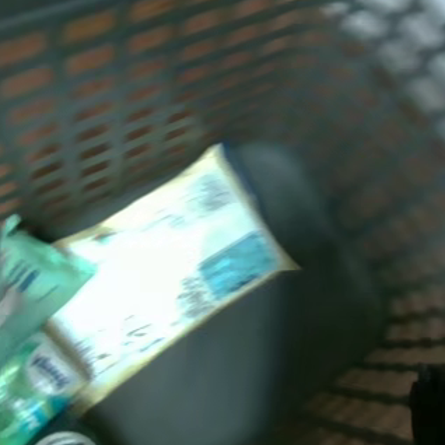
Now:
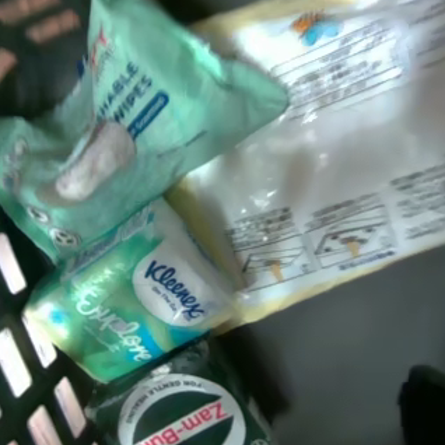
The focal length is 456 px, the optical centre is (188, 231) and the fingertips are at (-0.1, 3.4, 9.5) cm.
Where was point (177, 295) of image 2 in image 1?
[51, 374]
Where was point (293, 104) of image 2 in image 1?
[98, 270]
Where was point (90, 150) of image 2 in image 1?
[0, 304]
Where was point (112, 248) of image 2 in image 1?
[12, 355]
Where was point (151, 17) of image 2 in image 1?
[29, 240]
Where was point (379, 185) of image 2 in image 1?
[145, 302]
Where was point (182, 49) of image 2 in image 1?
[45, 251]
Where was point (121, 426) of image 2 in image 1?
out of view
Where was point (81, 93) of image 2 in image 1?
out of view
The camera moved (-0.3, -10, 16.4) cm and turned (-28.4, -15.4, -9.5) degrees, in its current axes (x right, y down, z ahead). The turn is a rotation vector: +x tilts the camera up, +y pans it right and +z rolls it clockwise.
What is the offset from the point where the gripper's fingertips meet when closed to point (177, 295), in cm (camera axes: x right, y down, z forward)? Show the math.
Same point in image 1: (51, 374)
Lens distortion: small
Corrected for the turn = (51, 374) rotated by (28.4, 15.4, 9.5) degrees = (179, 128)
Parallax in y = 128 - 295 = -167 px
Pixels from centre = 128 - 231 = -103 px
Depth = (focal length * move down - pixels from centre * move ahead) / parallax = (456 * (-10) - (-103) * 16.4) / (-167) = (-4560 - (-1689.2)) / (-167) = -2870.8 / (-167) = 17.2 cm
Right of the camera = (x - centre x) * depth / focal length = (177 - 188) * 17.2 / 456 = -0.4 cm
Down from the camera = (y - centre y) * depth / focal length = (295 - 231) * 17.2 / 456 = 2.4 cm
From the fingertips = (right, down, depth) - fingertips = (-0.4, 2.4, 17.2) - (-0.1, 3.4, 9.5) = (-0.3, -1.0, 7.7) cm
Between the fingers? no
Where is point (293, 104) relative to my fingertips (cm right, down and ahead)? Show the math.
Same point in image 1: (98, 270)
Lens distortion: small
Corrected for the turn = (98, 270) rotated by (28.4, 15.4, 9.5) degrees = (236, 27)
Parallax in y = 27 - 104 = -77 px
Pixels from centre = 27 - 231 = -204 px
Depth = (focal length * move down - pixels from centre * move ahead) / parallax = (456 * (-10) - (-204) * 16.4) / (-77) = (-4560 - (-3345.6)) / (-77) = -1214.4 / (-77) = 15.8 cm
Right of the camera = (x - centre x) * depth / focal length = (293 - 188) * 15.8 / 456 = 3.6 cm
Down from the camera = (y - centre y) * depth / focal length = (104 - 231) * 15.8 / 456 = -4.4 cm
From the fingertips = (right, down, depth) - fingertips = (3.6, -4.4, 15.8) - (-0.1, 3.4, 9.5) = (3.7, -7.8, 6.3) cm
Between the fingers? no
